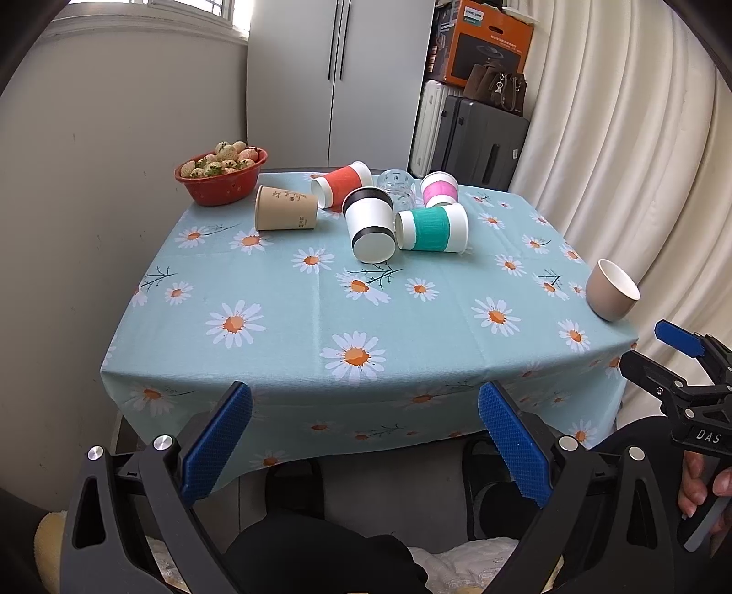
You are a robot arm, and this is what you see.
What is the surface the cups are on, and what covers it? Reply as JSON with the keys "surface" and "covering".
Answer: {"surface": "table", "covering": "light blue cloth with white flowers"}
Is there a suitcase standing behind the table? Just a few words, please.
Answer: Yes, there is.
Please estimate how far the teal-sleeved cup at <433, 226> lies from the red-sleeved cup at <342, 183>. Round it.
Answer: About 18 centimetres
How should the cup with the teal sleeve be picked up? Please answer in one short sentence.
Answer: Grip it gently around the sleeve so its sides don't get crushed.
